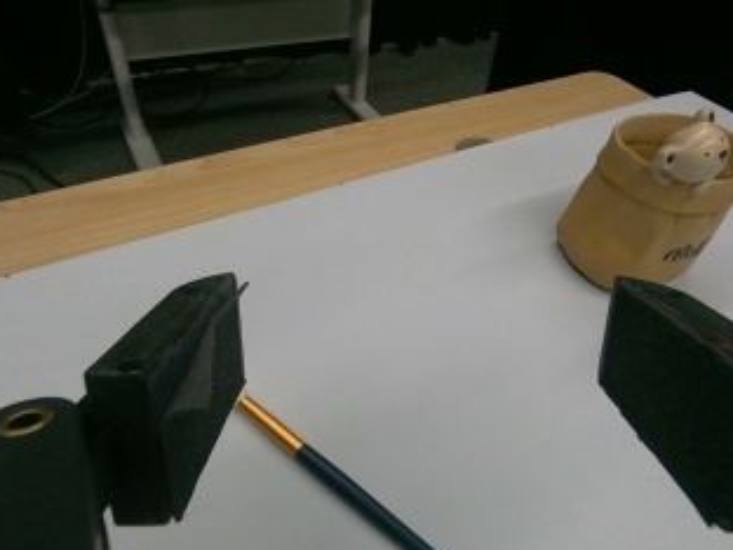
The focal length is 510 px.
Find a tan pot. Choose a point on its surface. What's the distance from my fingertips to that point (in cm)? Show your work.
Where the fingertips would meet: at (415, 316), depth: about 11.4 cm
Tan pot: at (640, 224), depth: about 26.5 cm
Ahead = object depth - fingertip depth = 26.5 - 11.4 = 15.1 cm
Right of the fingertips: about 13.0 cm
Down from the fingertips: about -3.8 cm
Distance = sqrt(ahead^2 + right^2 + down^2) = sqrt(15.1^2 + 13.0^2 + (-3.8)^2) = 20.3 cm
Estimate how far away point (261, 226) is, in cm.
31.6
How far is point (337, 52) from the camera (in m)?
2.019
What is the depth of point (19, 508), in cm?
5.2
